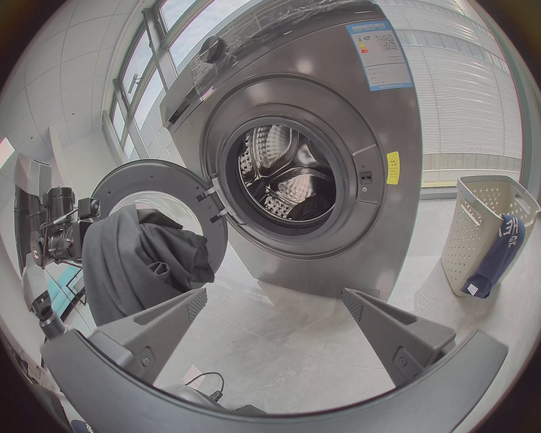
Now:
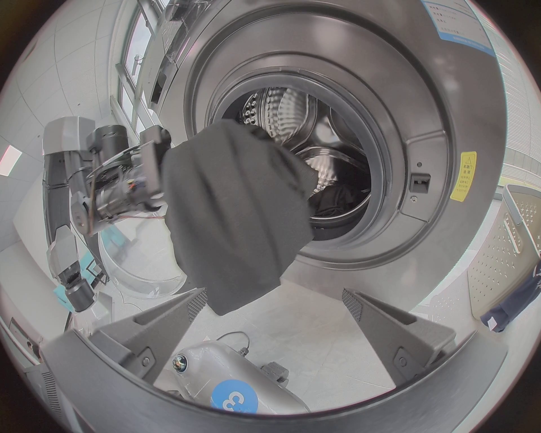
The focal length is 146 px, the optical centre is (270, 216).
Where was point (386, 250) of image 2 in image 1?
[355, 233]
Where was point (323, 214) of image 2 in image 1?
[306, 218]
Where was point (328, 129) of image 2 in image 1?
[305, 153]
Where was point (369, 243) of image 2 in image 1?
[342, 229]
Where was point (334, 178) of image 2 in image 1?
[313, 190]
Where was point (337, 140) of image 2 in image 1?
[314, 161]
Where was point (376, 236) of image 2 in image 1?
[345, 222]
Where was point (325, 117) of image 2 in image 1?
[304, 145]
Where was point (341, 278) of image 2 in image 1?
[326, 269]
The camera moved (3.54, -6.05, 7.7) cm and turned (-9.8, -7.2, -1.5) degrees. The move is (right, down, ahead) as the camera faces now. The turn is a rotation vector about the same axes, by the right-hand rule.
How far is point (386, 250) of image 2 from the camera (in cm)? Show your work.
Match in image 1: (355, 233)
Lens distortion: too large to triangulate
Depth ~ 19.7 cm
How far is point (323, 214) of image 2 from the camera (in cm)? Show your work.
Match in image 1: (306, 218)
Lens distortion: small
Corrected for the turn = (306, 218) rotated by (9.8, 7.2, 1.5) degrees = (327, 194)
Parallax in y = 194 - 214 = -20 px
Pixels from centre = 194 - 216 = -22 px
Depth = (focal length * move down - pixels from centre * move ahead) / parallax = (146 * (-6.05) - (-22) * 7.7) / (-20) = (-883.3 - (-169.4)) / (-20) = -713.9 / (-20) = 35.7 cm
